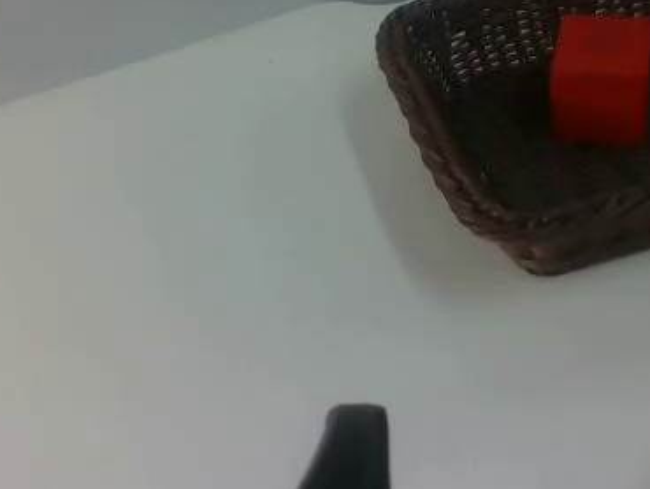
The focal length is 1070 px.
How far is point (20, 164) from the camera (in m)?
0.68
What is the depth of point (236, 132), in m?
0.67
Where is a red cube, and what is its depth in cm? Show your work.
Location: (603, 80)
Edge pixels: (595, 143), (605, 17)
Apparent size = √((605 - 595)² + (143 - 17)²) = 126 px
Actual size ≈ 6.8 cm
Distance = focal length · actual size / apparent size = 1070 · 6.8 / 126 = 57.7 cm
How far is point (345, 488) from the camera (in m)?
0.09
